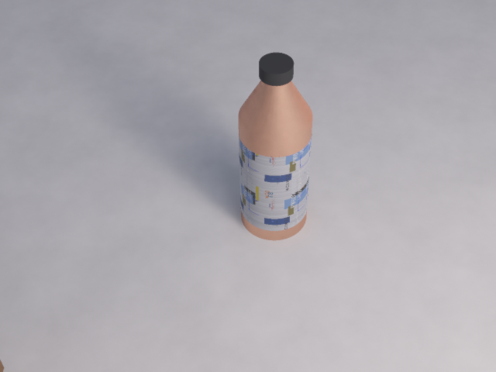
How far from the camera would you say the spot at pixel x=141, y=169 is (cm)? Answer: 85.4 cm.
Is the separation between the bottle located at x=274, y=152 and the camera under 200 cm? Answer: Yes.
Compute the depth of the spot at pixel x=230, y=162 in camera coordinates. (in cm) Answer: 86.0 cm.
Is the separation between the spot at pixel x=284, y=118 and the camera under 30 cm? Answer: No.
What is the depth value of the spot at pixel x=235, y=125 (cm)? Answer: 90.1 cm.
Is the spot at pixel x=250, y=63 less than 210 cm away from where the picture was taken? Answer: Yes.
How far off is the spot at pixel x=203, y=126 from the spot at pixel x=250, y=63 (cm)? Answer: 12.8 cm.
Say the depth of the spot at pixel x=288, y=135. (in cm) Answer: 68.3 cm.
